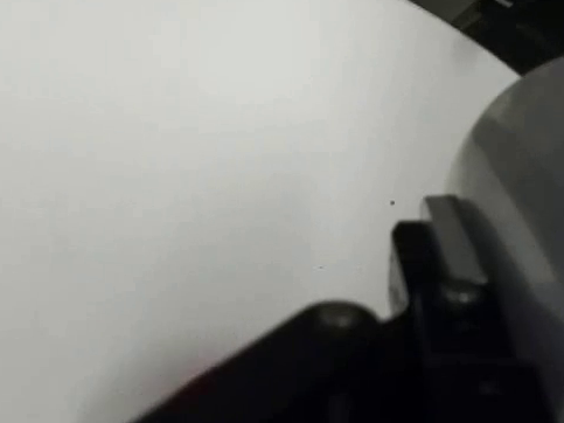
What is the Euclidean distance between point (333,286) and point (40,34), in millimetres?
approx 249 mm
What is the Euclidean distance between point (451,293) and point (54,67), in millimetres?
approx 468 mm
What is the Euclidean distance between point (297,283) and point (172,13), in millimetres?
approx 193 mm
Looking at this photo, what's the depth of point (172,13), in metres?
That's 0.555 m.
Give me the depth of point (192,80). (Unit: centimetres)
55.4 cm or so.
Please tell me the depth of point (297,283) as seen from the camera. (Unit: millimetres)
Close to 556 mm.
